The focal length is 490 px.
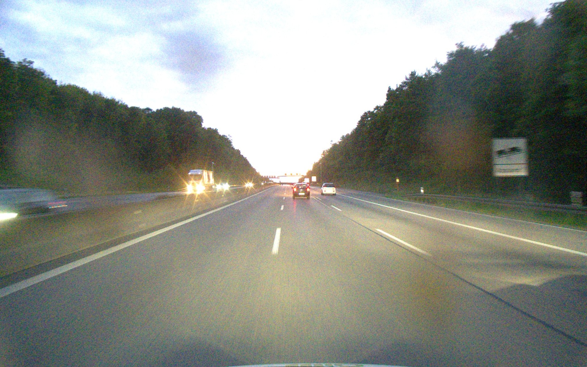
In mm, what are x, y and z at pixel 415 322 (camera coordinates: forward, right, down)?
(5520, 1306, 1508)

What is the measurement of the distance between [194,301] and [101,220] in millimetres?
7088

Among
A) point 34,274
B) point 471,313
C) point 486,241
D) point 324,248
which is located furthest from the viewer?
point 486,241

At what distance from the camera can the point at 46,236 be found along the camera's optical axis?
954 centimetres

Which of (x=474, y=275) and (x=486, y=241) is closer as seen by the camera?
(x=474, y=275)

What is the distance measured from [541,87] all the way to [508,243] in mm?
29849

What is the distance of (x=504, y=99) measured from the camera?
4604 cm

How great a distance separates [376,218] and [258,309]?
16.4 m

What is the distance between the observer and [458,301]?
21.7 feet

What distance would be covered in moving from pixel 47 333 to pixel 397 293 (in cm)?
442

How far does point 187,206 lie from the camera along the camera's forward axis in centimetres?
2324

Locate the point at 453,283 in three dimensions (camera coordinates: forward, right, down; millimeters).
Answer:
(7703, 2418, 1528)

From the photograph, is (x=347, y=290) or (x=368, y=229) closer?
(x=347, y=290)

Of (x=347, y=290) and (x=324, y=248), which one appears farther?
(x=324, y=248)

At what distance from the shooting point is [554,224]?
19.9 m

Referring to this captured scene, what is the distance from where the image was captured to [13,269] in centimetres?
807

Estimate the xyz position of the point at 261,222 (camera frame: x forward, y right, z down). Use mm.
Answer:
(19125, -1416, 1555)

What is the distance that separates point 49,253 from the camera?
9.42 metres

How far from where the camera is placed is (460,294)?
6993 mm

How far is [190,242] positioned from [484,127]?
150ft

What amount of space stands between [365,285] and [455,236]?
8245 mm

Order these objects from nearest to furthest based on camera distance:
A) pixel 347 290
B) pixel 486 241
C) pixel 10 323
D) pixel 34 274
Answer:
pixel 10 323 < pixel 347 290 < pixel 34 274 < pixel 486 241

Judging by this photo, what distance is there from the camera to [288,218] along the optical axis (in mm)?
21281
